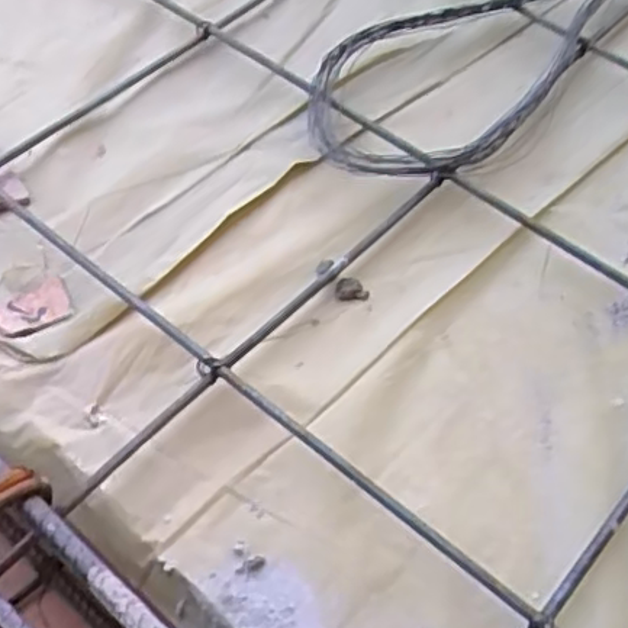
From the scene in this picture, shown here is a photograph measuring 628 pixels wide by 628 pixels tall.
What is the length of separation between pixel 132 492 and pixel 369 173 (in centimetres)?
26.3

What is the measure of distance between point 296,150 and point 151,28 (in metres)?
0.17

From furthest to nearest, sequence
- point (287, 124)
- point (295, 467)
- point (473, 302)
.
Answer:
point (287, 124) → point (473, 302) → point (295, 467)

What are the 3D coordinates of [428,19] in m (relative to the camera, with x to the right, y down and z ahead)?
(0.090, -0.232, 0.655)

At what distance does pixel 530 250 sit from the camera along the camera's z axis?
56.1 cm

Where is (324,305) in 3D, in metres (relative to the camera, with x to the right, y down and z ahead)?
(0.006, -0.006, 0.534)

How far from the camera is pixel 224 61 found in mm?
647

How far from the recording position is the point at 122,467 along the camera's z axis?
48.0 cm

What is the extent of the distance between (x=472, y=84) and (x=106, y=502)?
42.1cm

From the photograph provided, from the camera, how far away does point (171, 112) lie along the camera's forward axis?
62.5 cm

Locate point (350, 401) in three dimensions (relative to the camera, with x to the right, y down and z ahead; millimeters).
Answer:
(21, 52, 496)

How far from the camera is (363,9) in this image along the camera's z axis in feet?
2.36

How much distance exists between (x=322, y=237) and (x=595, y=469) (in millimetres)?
223

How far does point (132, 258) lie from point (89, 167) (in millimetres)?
90

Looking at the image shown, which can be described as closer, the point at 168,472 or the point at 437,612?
the point at 437,612

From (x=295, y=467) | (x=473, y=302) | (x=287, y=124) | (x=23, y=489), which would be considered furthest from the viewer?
(x=287, y=124)

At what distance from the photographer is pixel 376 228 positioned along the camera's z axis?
0.56 m

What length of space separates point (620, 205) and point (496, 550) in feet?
0.89

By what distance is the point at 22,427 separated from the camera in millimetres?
489

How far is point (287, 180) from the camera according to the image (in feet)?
1.93

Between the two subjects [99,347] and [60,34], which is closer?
[99,347]

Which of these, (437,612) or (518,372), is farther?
(518,372)

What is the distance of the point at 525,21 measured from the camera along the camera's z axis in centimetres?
69.9
